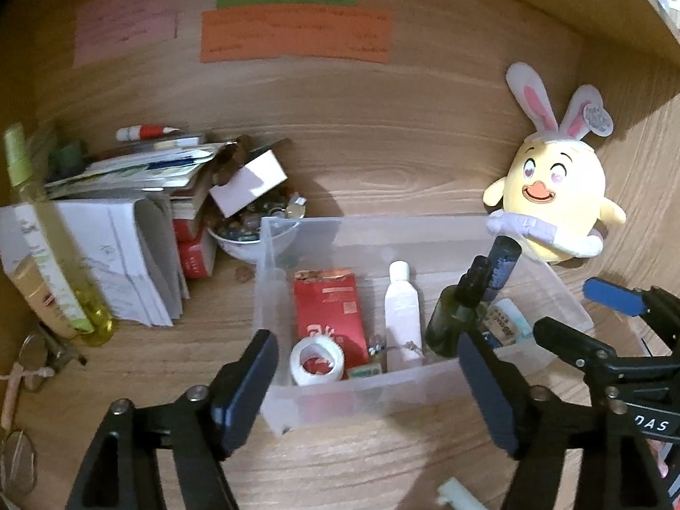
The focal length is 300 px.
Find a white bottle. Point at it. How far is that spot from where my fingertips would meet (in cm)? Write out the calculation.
Where the fingertips would meet: at (368, 334), depth: about 13.1 cm
White bottle: at (402, 307), depth: about 26.9 cm
Forward = object depth - fingertip depth = 26.9 - 13.1 = 13.8 cm
Right of the fingertips: about 3.1 cm
Down from the fingertips: about 1.1 cm
Total distance = sqrt(forward^2 + right^2 + down^2) = sqrt(13.8^2 + 3.1^2 + 1.1^2) = 14.2 cm
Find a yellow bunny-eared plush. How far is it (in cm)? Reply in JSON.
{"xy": [554, 181], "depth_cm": 30.5}
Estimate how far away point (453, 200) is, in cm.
43.2
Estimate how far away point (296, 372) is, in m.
0.187
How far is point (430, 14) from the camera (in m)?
0.250
